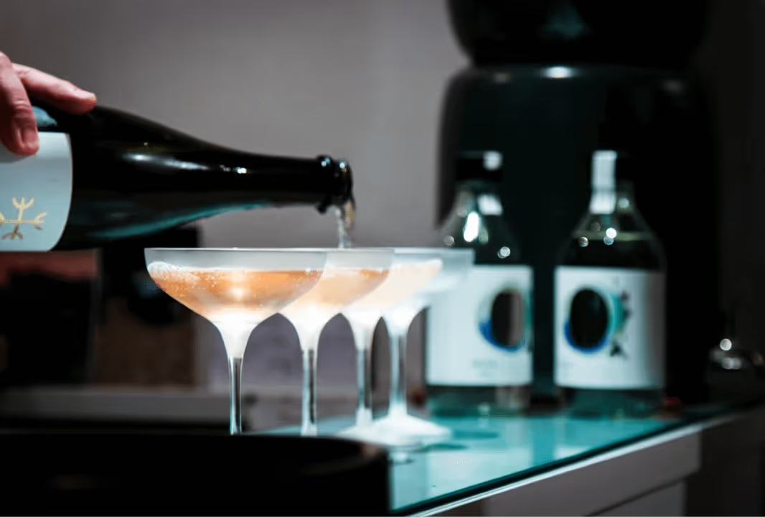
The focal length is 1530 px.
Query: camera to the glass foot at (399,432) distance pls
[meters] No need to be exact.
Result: 1.13 m.
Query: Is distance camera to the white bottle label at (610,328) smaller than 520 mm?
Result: No.
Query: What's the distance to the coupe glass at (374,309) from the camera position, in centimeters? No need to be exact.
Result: 115 cm.
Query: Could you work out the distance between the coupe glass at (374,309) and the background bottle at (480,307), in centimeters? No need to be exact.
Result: 14 cm.
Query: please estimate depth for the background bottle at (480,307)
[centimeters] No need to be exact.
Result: 126 cm.
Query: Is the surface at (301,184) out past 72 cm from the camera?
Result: Yes.
